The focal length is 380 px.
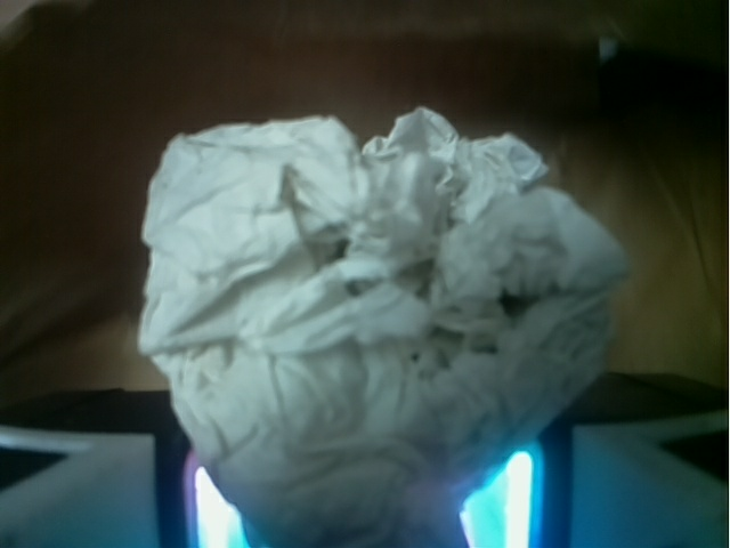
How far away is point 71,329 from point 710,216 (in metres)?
0.208

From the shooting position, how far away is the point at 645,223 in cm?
10.3

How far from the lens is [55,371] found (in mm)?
129

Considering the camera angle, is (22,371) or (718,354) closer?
(718,354)

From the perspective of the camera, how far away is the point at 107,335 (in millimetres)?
126

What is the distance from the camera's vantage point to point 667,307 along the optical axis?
101 millimetres

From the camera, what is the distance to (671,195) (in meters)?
0.103

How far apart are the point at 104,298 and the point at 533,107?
5.90 inches

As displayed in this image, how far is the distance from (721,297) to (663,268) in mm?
20

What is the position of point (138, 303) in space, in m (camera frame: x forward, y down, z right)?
(0.123, 0.008, -0.070)

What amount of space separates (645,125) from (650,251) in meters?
0.038

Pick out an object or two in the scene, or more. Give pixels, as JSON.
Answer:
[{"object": "white paper", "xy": [376, 331]}]

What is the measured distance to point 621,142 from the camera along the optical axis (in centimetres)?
10.6

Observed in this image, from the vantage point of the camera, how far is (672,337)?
0.329 ft

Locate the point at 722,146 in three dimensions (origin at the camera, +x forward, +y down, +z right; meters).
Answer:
(0.100, -0.040, 0.114)

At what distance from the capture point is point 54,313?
124mm
